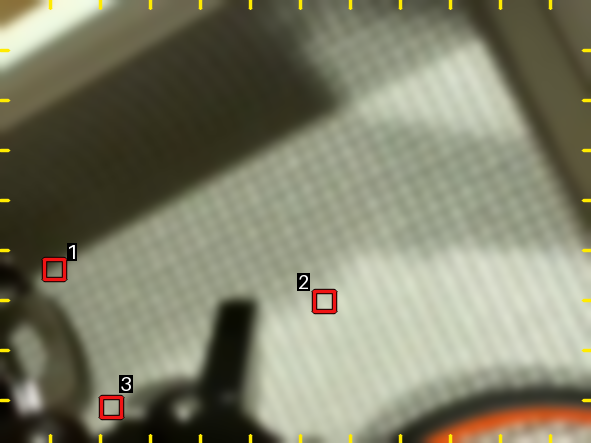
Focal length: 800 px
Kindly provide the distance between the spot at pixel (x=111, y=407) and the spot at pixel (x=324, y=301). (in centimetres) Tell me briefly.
Somewhere around 7.7 cm.
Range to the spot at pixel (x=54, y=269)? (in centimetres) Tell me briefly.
That's 26.1 cm.
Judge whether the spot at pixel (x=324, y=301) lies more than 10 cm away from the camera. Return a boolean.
true
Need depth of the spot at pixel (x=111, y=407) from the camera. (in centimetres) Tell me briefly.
The camera is 25.7 cm from the spot at pixel (x=111, y=407).
